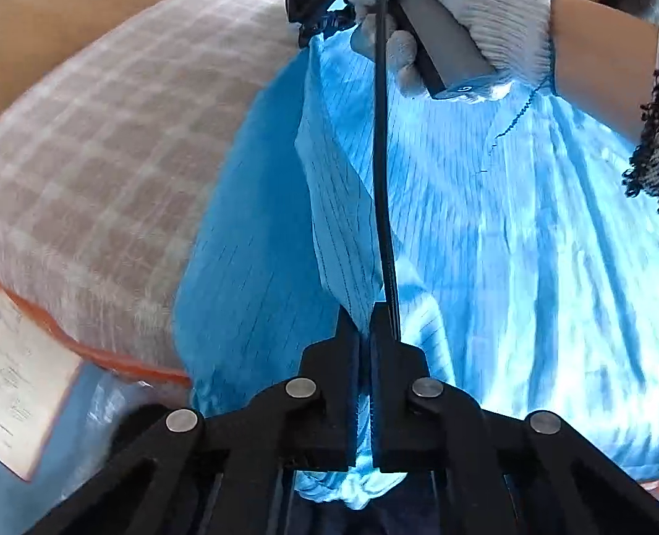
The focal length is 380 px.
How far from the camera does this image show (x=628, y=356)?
0.785 ft

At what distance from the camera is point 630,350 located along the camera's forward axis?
0.24 m

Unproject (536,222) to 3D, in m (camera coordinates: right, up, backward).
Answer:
(0.175, 0.035, -0.291)

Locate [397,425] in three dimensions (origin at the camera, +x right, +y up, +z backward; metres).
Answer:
(0.013, -0.033, -0.074)

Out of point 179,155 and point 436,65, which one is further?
point 179,155

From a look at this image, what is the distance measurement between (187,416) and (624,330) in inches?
13.15

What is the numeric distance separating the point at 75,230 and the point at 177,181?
0.07 m

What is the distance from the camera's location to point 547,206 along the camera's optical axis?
1.015 ft

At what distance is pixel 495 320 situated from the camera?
0.751 ft

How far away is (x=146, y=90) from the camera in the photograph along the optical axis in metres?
0.27

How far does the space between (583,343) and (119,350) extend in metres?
0.31

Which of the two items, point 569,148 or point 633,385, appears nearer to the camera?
point 633,385

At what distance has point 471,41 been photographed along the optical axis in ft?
0.50

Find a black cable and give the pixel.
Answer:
(381, 165)

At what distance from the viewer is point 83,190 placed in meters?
0.21

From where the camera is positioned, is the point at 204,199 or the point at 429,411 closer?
the point at 429,411

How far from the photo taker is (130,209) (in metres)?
0.21

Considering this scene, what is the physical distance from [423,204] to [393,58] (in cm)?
11.3
